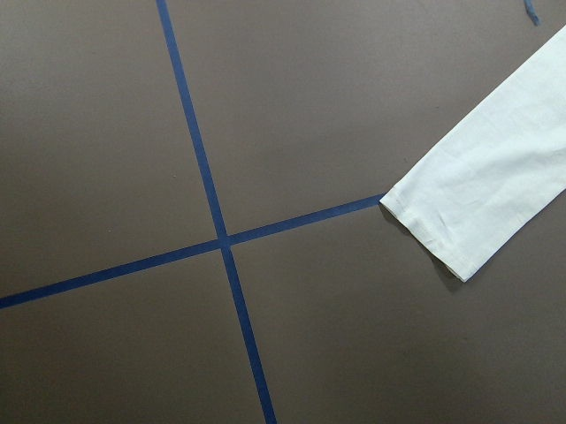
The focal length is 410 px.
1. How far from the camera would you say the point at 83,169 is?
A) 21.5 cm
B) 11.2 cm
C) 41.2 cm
C)
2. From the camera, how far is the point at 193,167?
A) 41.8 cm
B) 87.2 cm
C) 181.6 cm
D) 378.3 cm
A)
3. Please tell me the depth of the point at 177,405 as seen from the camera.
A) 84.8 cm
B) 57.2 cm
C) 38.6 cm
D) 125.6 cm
C)
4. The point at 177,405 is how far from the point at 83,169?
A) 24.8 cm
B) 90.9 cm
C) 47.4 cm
A)
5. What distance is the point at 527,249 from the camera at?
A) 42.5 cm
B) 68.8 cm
A)
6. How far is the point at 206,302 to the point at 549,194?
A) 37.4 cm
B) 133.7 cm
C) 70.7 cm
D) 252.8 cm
A)
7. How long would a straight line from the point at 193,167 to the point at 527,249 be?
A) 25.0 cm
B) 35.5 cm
B)
